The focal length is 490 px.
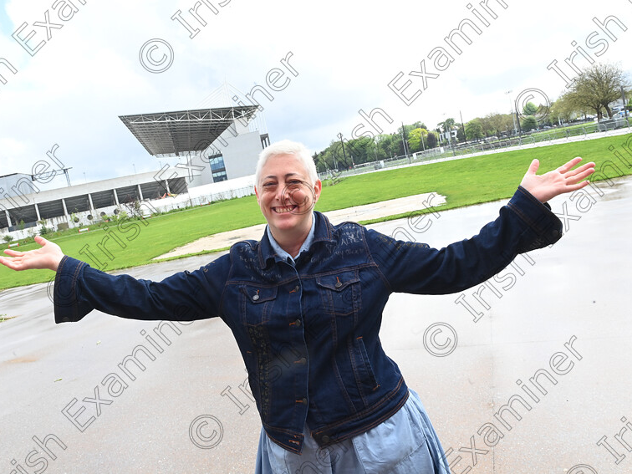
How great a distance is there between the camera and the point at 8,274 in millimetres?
24660

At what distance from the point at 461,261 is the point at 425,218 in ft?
42.4

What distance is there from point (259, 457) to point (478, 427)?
83.4 inches

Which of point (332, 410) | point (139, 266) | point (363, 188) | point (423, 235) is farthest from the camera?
point (363, 188)

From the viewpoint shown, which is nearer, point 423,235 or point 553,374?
point 553,374

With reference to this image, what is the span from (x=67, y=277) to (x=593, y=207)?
11.5 meters

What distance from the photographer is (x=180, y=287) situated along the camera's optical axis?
2074 millimetres

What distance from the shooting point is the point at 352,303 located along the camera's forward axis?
1.81 metres

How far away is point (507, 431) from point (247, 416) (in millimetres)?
2125

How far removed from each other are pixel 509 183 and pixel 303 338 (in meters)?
20.3

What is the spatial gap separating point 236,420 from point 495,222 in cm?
321

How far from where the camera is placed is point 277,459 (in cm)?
191

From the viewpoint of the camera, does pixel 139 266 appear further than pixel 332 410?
Yes

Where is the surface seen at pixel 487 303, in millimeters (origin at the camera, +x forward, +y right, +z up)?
(6273, 2191, -853)

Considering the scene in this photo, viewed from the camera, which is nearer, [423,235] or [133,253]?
[423,235]

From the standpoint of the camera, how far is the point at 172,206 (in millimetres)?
71171

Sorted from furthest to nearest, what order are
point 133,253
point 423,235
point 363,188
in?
point 363,188
point 133,253
point 423,235

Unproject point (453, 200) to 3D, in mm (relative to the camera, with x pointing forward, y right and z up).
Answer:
(18176, 5085, 1361)

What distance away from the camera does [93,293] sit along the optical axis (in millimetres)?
2068

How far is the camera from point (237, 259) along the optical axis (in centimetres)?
201

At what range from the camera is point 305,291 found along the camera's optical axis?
183 cm

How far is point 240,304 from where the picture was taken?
1.91 m

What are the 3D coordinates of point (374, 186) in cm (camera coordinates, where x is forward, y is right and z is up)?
(3634, 430, 371)
